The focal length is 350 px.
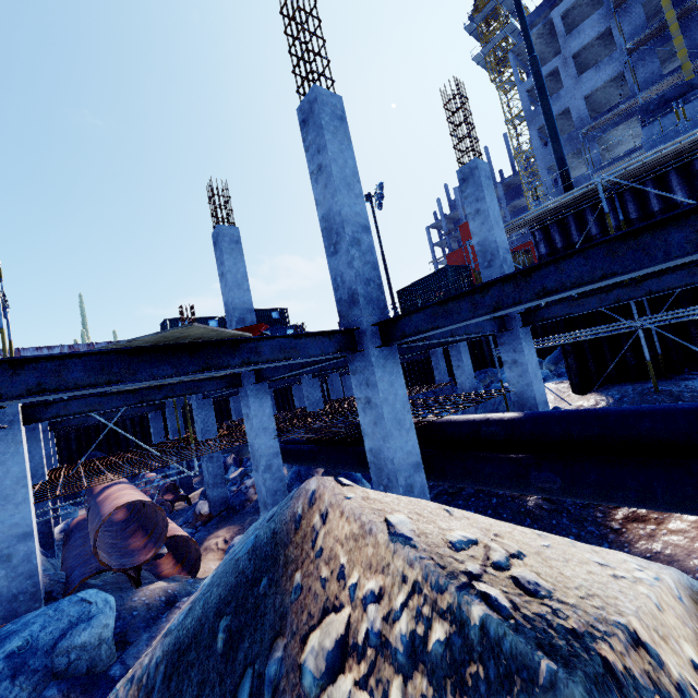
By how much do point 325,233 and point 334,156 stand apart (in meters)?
1.24

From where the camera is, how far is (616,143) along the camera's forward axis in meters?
32.3

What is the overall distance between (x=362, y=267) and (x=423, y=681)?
17.0 ft

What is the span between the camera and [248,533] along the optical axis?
2.10 metres

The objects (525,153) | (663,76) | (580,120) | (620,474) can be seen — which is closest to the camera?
(620,474)

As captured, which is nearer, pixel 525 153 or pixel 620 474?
pixel 620 474

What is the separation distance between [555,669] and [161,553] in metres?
11.7

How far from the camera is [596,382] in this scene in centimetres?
1125

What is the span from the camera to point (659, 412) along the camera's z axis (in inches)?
187

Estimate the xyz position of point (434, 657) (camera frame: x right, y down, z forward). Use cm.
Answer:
(25, 90, 101)

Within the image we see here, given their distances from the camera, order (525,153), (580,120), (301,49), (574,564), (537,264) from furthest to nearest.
(525,153), (580,120), (301,49), (537,264), (574,564)

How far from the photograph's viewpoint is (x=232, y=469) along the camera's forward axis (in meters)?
19.0

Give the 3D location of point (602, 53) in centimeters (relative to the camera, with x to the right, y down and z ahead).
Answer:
(2315, -2693, 3186)

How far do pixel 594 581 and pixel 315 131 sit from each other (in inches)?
262

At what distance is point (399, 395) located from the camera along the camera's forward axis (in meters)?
5.62

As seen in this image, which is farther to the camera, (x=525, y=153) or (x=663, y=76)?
(x=525, y=153)

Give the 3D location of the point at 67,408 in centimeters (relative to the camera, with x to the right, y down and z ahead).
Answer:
(-578, 122, 715)

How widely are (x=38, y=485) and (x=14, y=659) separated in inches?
248

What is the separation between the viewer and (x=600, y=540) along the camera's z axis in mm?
6113

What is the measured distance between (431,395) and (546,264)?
69.9 ft

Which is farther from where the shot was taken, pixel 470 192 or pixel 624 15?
pixel 624 15

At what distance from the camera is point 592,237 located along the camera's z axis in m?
10.9

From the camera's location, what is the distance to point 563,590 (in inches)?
45.6
